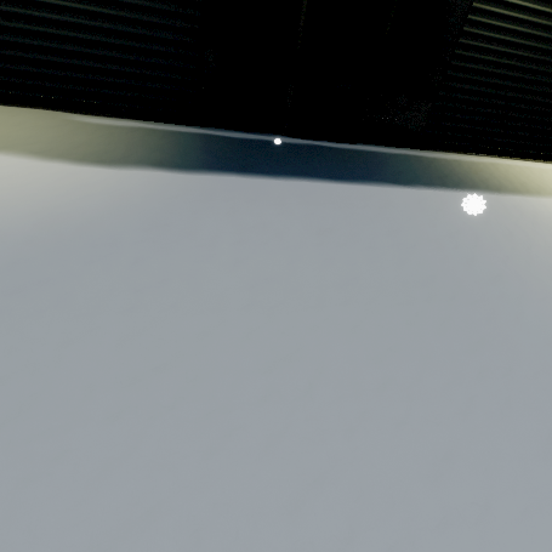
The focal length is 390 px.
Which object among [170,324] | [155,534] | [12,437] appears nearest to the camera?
[155,534]

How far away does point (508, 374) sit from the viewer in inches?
87.2

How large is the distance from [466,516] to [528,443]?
580 mm

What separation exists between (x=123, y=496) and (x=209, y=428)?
1.27 ft

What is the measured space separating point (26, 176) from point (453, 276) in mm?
3396

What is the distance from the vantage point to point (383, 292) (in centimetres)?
265

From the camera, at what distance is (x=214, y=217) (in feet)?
10.1

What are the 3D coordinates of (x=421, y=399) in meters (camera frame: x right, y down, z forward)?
(0.77, 0.65, 2.01)

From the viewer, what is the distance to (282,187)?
12.1 feet

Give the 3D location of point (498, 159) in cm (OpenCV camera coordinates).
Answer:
(336, -176, 549)

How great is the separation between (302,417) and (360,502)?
421 mm

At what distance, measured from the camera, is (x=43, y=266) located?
241cm

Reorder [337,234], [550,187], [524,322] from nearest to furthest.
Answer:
[524,322] → [337,234] → [550,187]

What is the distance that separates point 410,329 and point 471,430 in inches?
26.7

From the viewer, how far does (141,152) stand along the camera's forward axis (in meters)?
3.77

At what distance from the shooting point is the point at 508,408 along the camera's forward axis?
2.03 m

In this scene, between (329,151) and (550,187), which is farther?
(550,187)

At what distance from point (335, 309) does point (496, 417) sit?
1055mm

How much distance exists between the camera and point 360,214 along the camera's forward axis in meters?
3.49

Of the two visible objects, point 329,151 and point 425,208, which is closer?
point 425,208

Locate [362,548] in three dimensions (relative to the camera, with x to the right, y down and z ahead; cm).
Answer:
(33, 101, 147)

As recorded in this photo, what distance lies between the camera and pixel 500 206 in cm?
412

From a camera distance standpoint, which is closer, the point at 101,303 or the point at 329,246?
the point at 101,303
